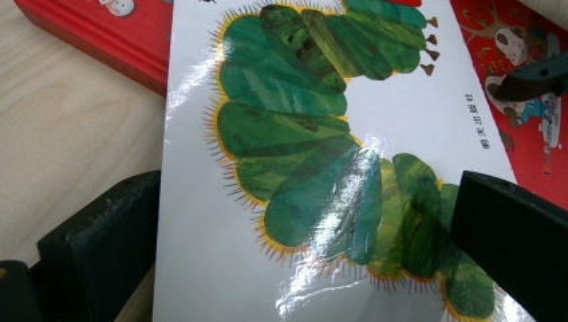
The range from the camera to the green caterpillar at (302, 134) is 3 inches.
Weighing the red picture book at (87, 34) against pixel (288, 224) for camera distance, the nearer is pixel (288, 224).
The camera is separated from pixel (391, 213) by 3 inches.
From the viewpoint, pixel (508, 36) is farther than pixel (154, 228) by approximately 4 inches.
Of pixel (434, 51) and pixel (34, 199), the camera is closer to pixel (34, 199).
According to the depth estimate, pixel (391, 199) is 3 inches from the camera.
